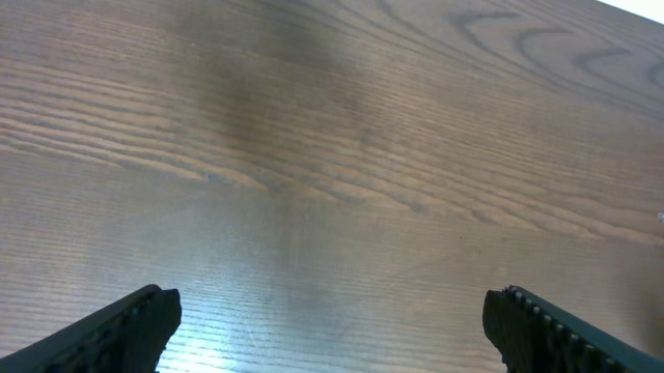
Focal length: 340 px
Straight-line distance, the point at (527, 34) to the point at (309, 240), in centimeters? No need to be exact. Don't use digits.

Forty centimetres

Which is the more faraway one, the point at (570, 46) or the point at (423, 105)?

The point at (570, 46)

In three-dimensional space, how far apart are the point at (423, 105) and the point at (391, 168), in centimeters? No need to be exact. Don't use digits.

Nine centimetres

How far does the point at (536, 42) lie from the point of view of this shot, in centimeters? No need to be exact. Don't use digits.

Forty-six centimetres

Give me the range from the camera to the point at (309, 240). (in centimeters) No need to be exact. Don't use digits.

Thirty-five centimetres

The point at (527, 34) is less than 90 centimetres from camera, true? (Y/N)

Y

